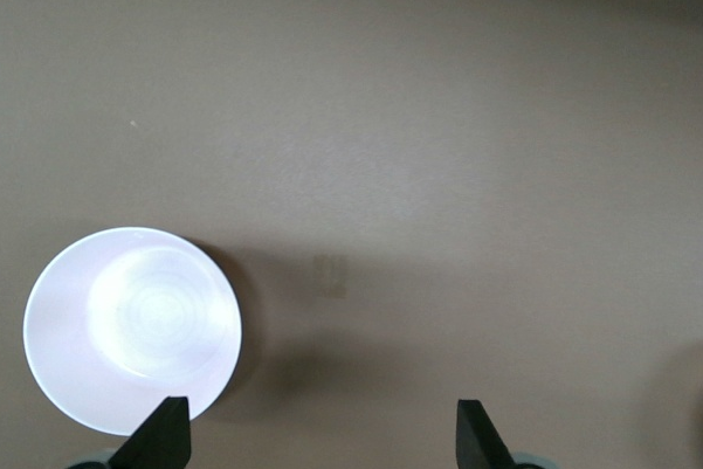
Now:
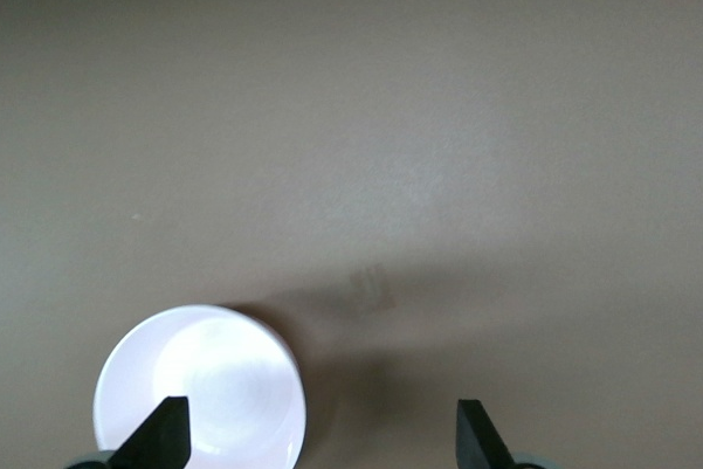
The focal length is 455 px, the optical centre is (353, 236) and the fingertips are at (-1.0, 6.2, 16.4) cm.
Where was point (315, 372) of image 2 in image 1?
[252, 330]
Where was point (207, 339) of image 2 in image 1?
[160, 265]
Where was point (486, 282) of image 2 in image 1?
[429, 304]
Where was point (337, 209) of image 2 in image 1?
[326, 193]
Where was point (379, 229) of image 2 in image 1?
[356, 226]
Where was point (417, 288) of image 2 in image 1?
[369, 288]
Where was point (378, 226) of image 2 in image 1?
[357, 222]
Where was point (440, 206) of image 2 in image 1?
[416, 226]
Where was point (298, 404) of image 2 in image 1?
[228, 354]
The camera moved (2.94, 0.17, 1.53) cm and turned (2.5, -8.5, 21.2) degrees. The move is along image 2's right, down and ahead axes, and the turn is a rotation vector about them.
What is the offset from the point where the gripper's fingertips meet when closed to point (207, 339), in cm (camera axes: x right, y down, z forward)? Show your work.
In image 1: (160, 265)
Lens distortion: small
Corrected for the turn = (160, 265) rotated by (-2.5, 8.5, -21.2) degrees = (259, 336)
Disparity in x = 259 - 207 = 52 px
Pixels from centre = 259 - 353 = -94 px
Depth = (focal length × move right - pixels from centre × move ahead) / disparity = (455 × 2.94 - (-94) × 1.53) / 52 = (1337.7 - (-143.82)) / 52 = 1481.52 / 52 = 28.5 cm
Right of the camera = (x - centre x) × depth / focal length = (207 - 353) × 28.5 / 455 = -9.1 cm
Down from the camera = (y - centre y) × depth / focal length = (339 - 236) × 28.5 / 455 = 6.5 cm
Offset = (right, down, depth) - fingertips = (-9.1, 6.5, 28.5) - (-1.0, 6.2, 16.4) = (-8.1, 0.3, 12.1) cm
Between the fingers? no
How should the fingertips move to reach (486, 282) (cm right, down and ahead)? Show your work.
In image 1: (429, 304)
Lens distortion: small
Corrected for the turn = (429, 304) rotated by (-2.5, 8.5, -21.2) degrees = (524, 281)
Disparity in x = 524 - 486 = 38 px
Pixels from centre = 524 - 353 = 171 px
Depth = (focal length × move right - pixels from centre × move ahead) / disparity = (455 × 2.94 - 171 × 1.53) / 38 = (1337.7 - 261.63) / 38 = 1076.07 / 38 = 28.3 cm
Right of the camera = (x - centre x) × depth / focal length = (486 - 353) × 28.3 / 455 = 8.3 cm
Down from the camera = (y - centre y) × depth / focal length = (282 - 236) × 28.3 / 455 = 2.9 cm
Offset = (right, down, depth) - fingertips = (8.3, 2.9, 28.3) - (-1.0, 6.2, 16.4) = (9.3, -3.3, 11.9) cm
Between the fingers? no
